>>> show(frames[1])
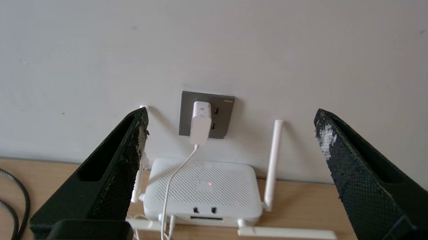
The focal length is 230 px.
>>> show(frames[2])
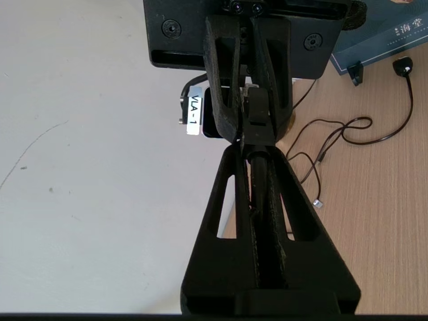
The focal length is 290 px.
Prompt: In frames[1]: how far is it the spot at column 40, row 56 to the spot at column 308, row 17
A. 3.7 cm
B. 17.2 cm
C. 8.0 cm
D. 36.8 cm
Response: D

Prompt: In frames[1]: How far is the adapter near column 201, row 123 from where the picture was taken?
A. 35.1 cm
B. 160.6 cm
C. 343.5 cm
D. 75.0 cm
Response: A

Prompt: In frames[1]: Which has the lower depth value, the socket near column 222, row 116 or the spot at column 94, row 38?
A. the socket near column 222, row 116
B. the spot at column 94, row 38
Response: B

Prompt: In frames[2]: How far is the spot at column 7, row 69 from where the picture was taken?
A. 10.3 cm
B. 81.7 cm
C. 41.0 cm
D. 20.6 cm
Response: C

